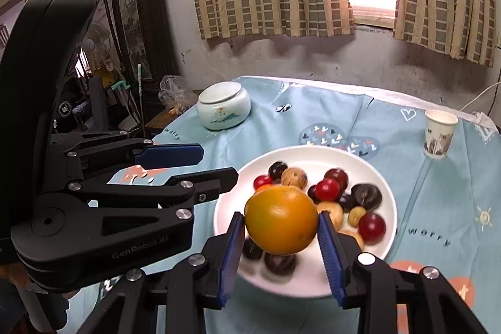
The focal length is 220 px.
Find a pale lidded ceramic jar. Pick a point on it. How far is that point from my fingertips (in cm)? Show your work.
Where the fingertips would meet: pixel (284, 222), depth ≈ 12.9 cm
Pale lidded ceramic jar: pixel (224, 106), depth ≈ 48.0 cm
Ahead = object depth - fingertip depth = 48.0 - 12.9 = 35.1 cm
Right of the fingertips ≈ -13.3 cm
Down from the fingertips ≈ -16.0 cm
Total distance = sqrt(ahead^2 + right^2 + down^2) = sqrt(35.1^2 + (-13.3)^2 + (-16.0)^2) = 40.8 cm
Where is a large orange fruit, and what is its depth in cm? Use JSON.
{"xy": [282, 220], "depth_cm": 10.3}
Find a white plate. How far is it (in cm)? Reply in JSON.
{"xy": [361, 171], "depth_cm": 34.4}
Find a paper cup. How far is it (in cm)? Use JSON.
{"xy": [439, 133], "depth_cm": 33.6}
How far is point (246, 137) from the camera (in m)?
0.484
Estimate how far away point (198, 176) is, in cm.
12.6
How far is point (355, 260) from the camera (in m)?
0.075
